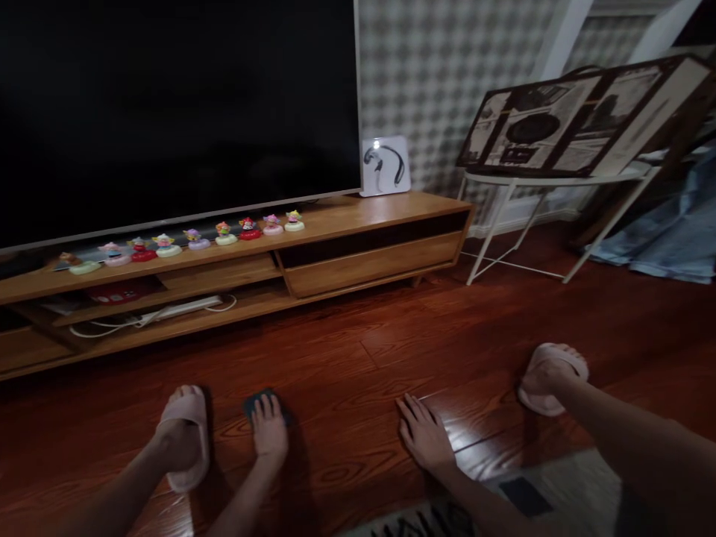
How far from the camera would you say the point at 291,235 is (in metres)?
0.603

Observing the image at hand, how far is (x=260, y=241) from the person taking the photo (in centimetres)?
57.9

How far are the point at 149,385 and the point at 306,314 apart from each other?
0.550 metres

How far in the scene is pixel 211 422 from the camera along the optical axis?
0.550 m

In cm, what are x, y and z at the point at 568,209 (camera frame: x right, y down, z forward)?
(124.7, -47.2, 162.5)

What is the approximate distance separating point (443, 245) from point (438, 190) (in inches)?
20.18

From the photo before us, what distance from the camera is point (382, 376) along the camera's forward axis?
2.214ft

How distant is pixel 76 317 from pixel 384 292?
979mm

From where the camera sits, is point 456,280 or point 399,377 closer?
point 399,377

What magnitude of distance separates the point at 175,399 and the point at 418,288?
0.933 meters

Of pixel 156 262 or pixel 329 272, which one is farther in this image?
pixel 329 272

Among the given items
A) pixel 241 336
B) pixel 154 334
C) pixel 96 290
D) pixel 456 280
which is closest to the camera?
pixel 96 290

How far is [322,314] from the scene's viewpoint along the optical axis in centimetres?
88.4

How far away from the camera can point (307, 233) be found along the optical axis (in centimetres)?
61.9

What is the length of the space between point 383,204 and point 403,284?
0.437 meters

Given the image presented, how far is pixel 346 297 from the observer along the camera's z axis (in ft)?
3.238

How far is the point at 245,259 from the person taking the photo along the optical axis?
23.25 inches

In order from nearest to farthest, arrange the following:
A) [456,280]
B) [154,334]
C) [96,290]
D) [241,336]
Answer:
[96,290], [154,334], [241,336], [456,280]

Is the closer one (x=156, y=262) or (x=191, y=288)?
(x=156, y=262)

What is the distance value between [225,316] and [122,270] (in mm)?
304

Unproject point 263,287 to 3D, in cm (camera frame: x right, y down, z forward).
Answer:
(-34.5, 9.0, 81.3)

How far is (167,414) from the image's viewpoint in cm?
50.6

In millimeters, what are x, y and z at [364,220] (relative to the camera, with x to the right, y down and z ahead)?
(15, -187, 697)
